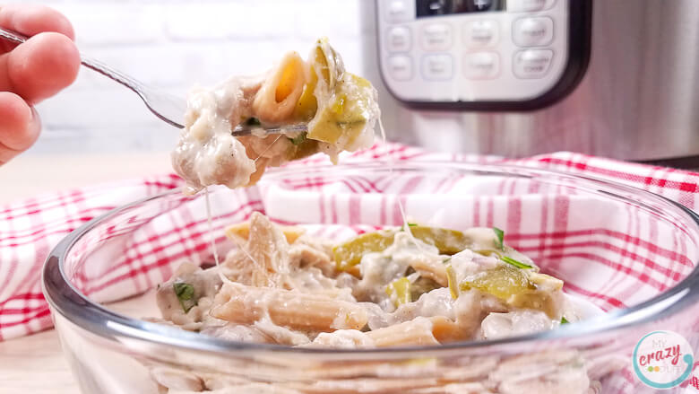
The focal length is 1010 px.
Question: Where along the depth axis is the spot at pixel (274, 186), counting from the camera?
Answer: 38.1 cm

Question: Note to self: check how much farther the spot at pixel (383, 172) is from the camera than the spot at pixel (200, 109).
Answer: 8.9 cm

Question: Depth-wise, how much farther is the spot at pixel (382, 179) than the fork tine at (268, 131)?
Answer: 8.5 cm

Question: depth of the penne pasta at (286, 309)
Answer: 27.3 cm

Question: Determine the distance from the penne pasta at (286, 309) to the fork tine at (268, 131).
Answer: 5.1 cm

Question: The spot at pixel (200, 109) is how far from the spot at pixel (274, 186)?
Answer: 10.5 cm

